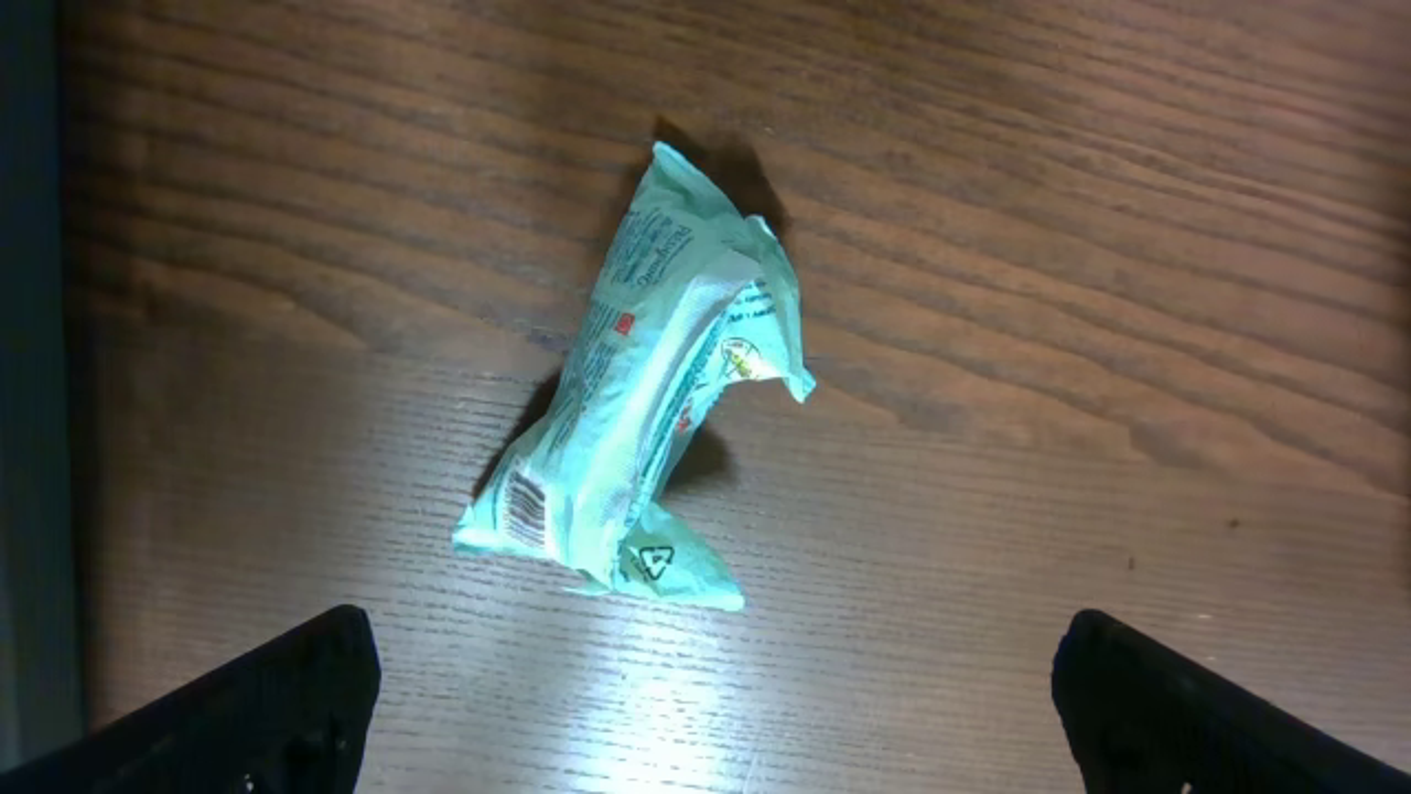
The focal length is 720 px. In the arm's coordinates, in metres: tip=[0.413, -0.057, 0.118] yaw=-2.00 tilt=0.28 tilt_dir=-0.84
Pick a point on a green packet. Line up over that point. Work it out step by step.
Green packet: pixel (651, 387)
Going straight down, the gripper lands at: (669, 471)
Error right in the image ~ -0.004 m
Error up in the image ~ 0.021 m
Image right, in the arm's axes = (cos(yaw), sin(yaw)) = (cos(-2.00), sin(-2.00)) = (-0.416, -0.909)
Image up, in the arm's axes = (-sin(yaw), cos(yaw)) = (0.909, -0.416)
Move = error right * image right + error up * image up = -0.004 * (-0.416, -0.909) + 0.021 * (0.909, -0.416) = (0.021, -0.005) m
Goal = tip + move = (0.413, -0.057) + (0.021, -0.005) = (0.434, -0.062) m
Length of the move = sqrt(0.021**2 + (-0.005)**2) = 0.022 m
Lined up before the move (within 0.02 m)? 0.022 >= 0.02, so no
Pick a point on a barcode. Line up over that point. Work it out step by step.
Barcode: pixel (525, 508)
Going straight down, the gripper lands at: (669, 471)
Error right in the image ~ -0.036 m
Error up in the image ~ -0.012 m
Image right, in the arm's axes = (cos(yaw), sin(yaw)) = (cos(-2.00), sin(-2.00)) = (-0.416, -0.909)
Image up, in the arm's axes = (-sin(yaw), cos(yaw)) = (0.909, -0.416)
Move = error right * image right + error up * image up = -0.036 * (-0.416, -0.909) + (-0.012) * (0.909, -0.416) = (0.004, 0.038) m
Goal = tip + move = (0.413, -0.057) + (0.004, 0.038) = (0.417, -0.019) m
Length of the move = sqrt(0.004**2 + 0.038**2) = 0.038 m
Lined up before the move (within 0.02 m)? 0.038 >= 0.02, so no
